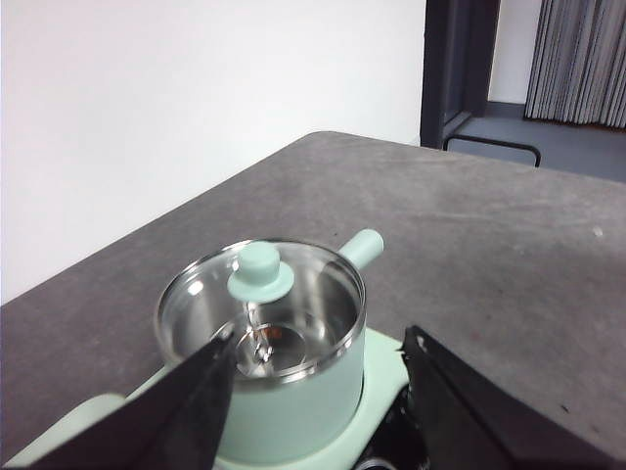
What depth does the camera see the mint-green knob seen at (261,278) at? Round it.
Around 0.32 m.

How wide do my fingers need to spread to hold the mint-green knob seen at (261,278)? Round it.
Around 0.04 m.

